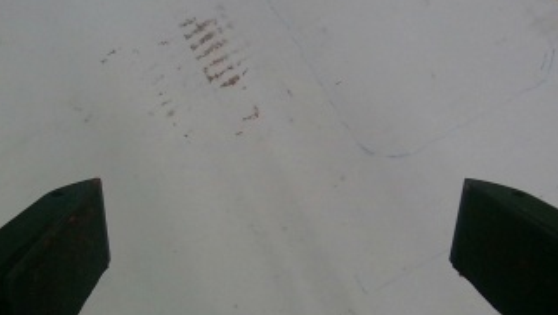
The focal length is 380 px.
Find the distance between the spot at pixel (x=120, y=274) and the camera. 26 centimetres.
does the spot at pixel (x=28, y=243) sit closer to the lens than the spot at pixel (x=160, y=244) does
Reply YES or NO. YES.
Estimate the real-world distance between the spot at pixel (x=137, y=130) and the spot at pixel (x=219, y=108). 7 centimetres.
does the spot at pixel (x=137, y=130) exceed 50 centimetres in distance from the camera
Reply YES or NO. NO.
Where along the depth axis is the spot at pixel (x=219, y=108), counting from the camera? 30 centimetres.
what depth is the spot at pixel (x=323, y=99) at 30 centimetres.
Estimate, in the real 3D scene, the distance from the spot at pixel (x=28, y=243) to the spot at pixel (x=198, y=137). 23 centimetres.
